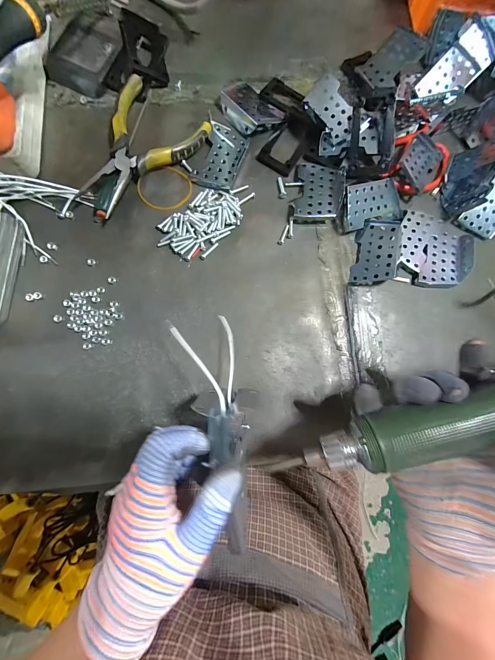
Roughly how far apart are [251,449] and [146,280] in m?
0.197

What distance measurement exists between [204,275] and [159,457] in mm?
180

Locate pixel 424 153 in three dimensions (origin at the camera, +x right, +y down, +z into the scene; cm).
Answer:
(20.5, -20.4, 32.6)

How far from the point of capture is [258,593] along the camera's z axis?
10.32 inches

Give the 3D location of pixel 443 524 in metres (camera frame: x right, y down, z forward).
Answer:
(0.139, 0.138, 0.199)

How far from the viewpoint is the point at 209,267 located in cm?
29.6

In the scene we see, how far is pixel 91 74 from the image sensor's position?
30.8 cm

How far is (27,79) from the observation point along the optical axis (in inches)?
11.08

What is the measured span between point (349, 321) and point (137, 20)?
0.407 metres

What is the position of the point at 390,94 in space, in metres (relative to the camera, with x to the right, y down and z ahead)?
(0.143, -0.236, 0.282)

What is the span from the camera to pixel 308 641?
0.189m

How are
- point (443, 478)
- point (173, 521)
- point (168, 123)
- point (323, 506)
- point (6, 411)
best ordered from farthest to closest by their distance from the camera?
point (323, 506) > point (168, 123) > point (6, 411) > point (443, 478) > point (173, 521)

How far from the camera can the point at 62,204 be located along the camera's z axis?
11.48 inches

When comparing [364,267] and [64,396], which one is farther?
[364,267]

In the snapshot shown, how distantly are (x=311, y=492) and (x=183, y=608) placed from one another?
23.0 centimetres

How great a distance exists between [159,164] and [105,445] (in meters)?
0.285

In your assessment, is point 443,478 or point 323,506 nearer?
point 443,478

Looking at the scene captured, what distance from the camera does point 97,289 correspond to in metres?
0.279

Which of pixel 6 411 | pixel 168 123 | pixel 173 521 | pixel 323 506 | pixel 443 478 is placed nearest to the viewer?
pixel 173 521

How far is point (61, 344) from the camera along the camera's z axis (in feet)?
0.885

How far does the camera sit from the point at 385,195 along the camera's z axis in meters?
0.311

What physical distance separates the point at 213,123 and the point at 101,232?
0.567 feet

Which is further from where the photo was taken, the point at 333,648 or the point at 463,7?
the point at 463,7
